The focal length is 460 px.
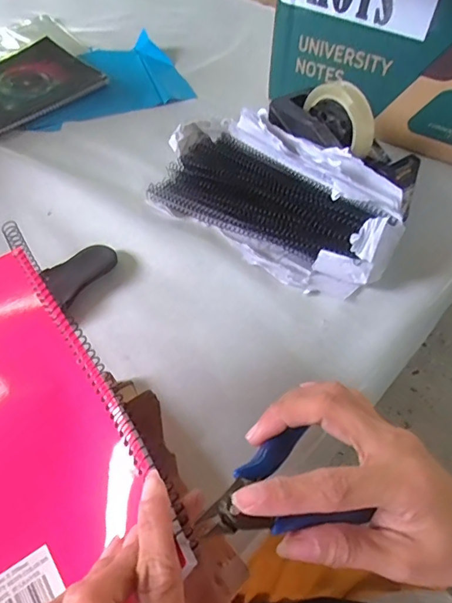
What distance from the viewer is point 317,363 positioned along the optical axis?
0.449m

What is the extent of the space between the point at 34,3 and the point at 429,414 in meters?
1.388

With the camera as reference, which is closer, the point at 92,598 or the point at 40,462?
the point at 92,598

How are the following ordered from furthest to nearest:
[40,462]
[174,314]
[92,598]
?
[174,314] → [40,462] → [92,598]

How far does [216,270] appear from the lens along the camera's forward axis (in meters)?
0.509

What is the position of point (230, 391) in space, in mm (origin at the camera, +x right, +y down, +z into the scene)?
(4, 83, 426)

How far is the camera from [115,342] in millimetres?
457

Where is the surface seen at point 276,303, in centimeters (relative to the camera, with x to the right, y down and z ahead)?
(5.3, 0.2, 48.5)

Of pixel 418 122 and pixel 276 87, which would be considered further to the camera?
pixel 276 87

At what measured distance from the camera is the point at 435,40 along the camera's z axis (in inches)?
21.84

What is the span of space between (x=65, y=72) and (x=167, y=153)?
266 millimetres

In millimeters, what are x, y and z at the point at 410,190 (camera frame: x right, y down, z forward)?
(211, -128, 531)

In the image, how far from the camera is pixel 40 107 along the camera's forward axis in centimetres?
70.3

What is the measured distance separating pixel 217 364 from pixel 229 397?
1.42 inches

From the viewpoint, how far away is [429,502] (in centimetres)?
21.0

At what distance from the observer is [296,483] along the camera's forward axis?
0.205m

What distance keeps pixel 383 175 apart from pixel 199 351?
0.263 metres

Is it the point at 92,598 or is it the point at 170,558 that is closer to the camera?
the point at 92,598

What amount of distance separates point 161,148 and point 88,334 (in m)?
0.312

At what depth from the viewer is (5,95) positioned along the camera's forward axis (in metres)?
0.702

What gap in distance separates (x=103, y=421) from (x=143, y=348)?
200 millimetres

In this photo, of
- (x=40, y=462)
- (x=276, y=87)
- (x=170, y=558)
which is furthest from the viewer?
(x=276, y=87)

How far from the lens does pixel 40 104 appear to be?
705 millimetres
